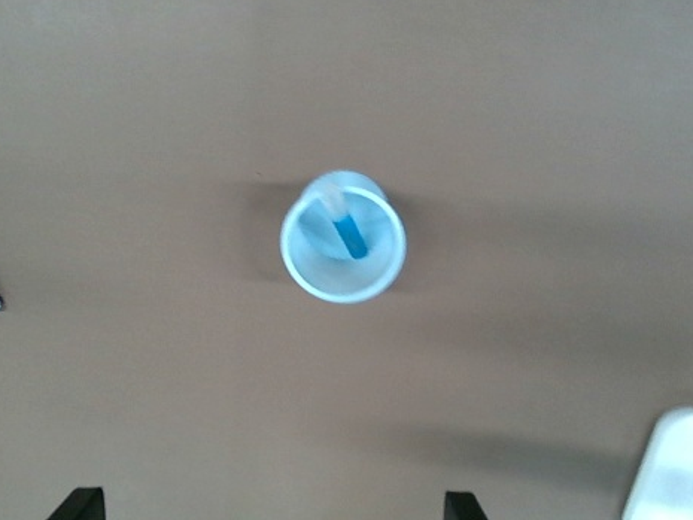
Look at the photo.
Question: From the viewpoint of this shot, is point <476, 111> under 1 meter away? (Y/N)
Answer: Y

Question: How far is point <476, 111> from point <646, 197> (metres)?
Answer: 0.170 meters

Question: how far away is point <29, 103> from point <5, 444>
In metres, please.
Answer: 0.368 meters

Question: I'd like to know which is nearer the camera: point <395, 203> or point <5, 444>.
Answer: point <395, 203>

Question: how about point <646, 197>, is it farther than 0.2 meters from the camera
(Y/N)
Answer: Y

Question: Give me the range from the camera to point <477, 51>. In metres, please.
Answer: 0.482 meters

